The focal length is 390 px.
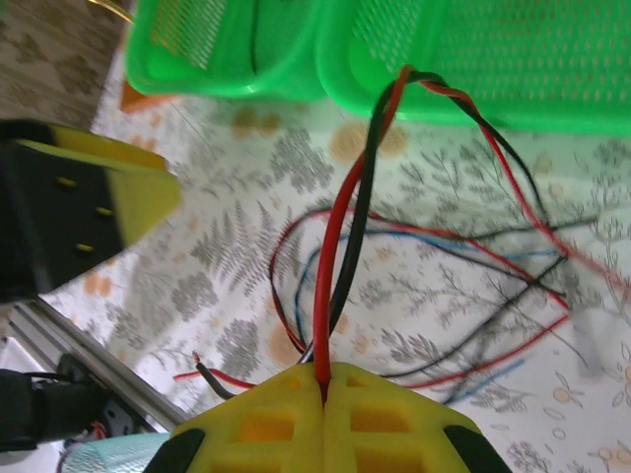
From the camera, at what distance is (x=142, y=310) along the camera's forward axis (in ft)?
1.554

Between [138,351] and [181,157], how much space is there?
246mm

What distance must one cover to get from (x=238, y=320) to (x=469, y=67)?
0.310 metres

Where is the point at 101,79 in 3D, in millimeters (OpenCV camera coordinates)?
(-401, -290, 703)

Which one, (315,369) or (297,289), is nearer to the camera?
(315,369)

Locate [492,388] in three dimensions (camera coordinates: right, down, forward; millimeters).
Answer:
(117, 103, 257)

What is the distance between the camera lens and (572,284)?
0.801 feet

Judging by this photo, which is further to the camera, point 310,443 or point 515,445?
point 515,445

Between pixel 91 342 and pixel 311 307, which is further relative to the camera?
pixel 91 342

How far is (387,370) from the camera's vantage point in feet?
0.977

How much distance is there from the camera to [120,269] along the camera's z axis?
51.6 centimetres

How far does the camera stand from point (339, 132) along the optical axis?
36.4 centimetres

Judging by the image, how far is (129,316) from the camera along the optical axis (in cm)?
48.7

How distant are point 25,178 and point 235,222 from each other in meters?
0.279

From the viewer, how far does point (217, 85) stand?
0.317 metres

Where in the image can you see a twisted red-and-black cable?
(335, 237)

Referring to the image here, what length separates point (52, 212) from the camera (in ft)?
0.476

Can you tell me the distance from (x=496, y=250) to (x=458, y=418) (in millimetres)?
231
